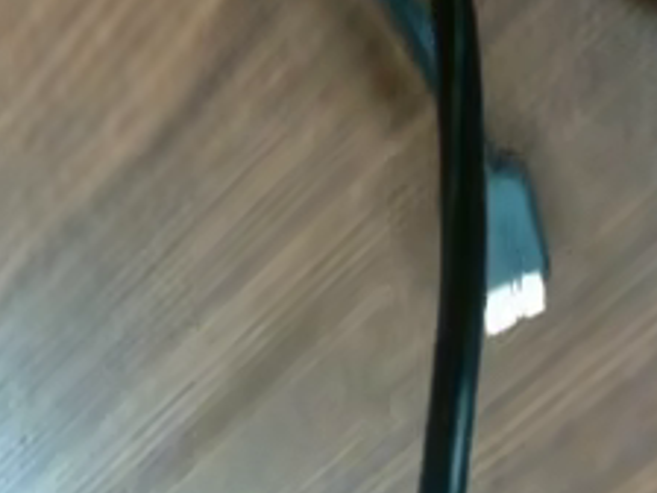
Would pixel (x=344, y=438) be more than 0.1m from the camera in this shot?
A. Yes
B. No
A
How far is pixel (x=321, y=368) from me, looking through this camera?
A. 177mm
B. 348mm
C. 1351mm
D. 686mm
A
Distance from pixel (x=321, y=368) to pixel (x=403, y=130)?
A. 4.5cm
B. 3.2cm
A
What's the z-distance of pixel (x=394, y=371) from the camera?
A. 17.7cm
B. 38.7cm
A
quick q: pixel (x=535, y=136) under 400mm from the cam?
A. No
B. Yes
B
